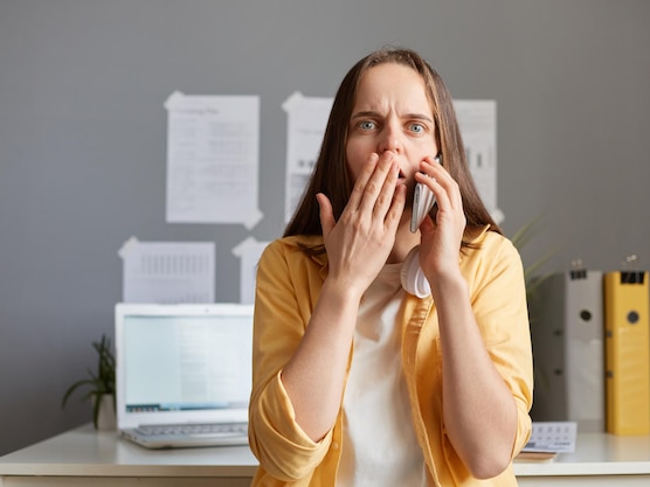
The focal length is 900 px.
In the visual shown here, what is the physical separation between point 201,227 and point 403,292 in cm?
110

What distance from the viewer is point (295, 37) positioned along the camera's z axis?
7.21ft

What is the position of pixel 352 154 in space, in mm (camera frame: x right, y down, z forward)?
(35, -112, 1140)

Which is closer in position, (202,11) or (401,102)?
(401,102)

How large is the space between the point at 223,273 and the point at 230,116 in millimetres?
382

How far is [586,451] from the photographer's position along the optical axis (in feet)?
5.33

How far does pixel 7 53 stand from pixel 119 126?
1.08 ft

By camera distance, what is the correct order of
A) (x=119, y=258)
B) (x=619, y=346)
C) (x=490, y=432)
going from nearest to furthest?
(x=490, y=432)
(x=619, y=346)
(x=119, y=258)

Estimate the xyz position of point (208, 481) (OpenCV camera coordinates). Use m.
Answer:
(-0.19, 0.39, 1.49)

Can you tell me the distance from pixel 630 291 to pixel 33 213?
4.54 feet

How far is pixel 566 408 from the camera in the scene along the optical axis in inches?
74.1

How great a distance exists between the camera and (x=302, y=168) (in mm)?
2177

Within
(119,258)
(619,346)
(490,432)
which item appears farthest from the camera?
(119,258)

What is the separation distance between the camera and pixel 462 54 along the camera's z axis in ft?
7.19

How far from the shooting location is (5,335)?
2165 millimetres

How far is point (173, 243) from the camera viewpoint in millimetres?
2168

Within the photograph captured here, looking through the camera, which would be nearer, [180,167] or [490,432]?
[490,432]

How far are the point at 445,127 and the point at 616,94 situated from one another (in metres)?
1.19

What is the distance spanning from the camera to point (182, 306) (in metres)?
1.95

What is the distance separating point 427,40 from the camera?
7.19 ft

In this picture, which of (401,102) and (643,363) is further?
(643,363)

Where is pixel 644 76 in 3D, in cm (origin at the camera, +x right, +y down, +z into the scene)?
(78, -41, 218)

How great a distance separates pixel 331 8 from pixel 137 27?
0.47 metres
